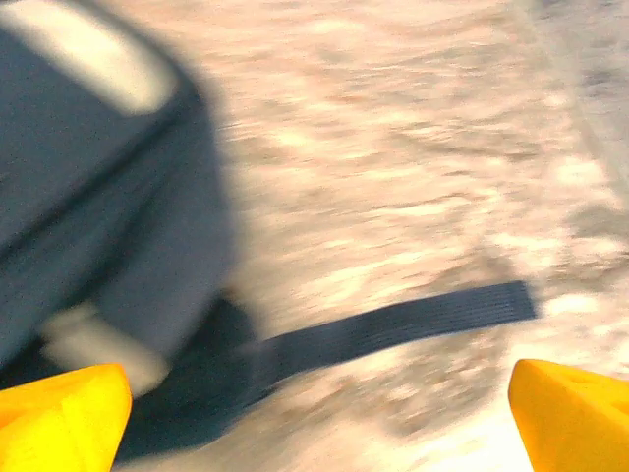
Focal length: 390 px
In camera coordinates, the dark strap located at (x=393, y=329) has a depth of 21 cm.
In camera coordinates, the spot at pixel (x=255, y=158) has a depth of 24 cm.
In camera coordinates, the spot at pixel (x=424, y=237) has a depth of 23 cm.
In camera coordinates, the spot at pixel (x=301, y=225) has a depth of 23 cm.
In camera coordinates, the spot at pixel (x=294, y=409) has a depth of 19 cm.
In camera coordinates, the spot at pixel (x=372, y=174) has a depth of 24 cm.
